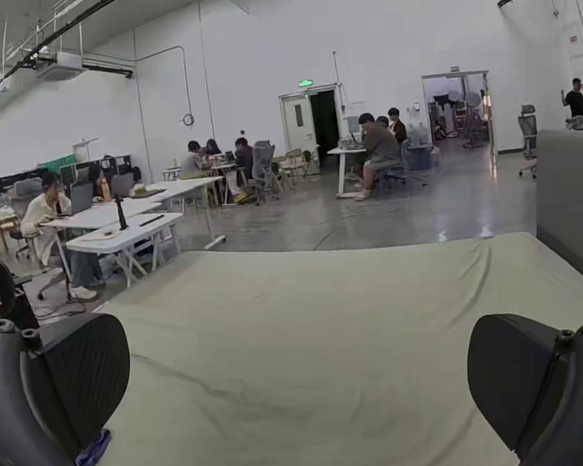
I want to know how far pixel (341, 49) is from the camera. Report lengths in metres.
6.04m
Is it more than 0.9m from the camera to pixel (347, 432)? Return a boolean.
false
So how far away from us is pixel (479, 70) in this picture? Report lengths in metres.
5.38m
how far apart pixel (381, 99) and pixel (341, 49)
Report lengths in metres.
1.53m
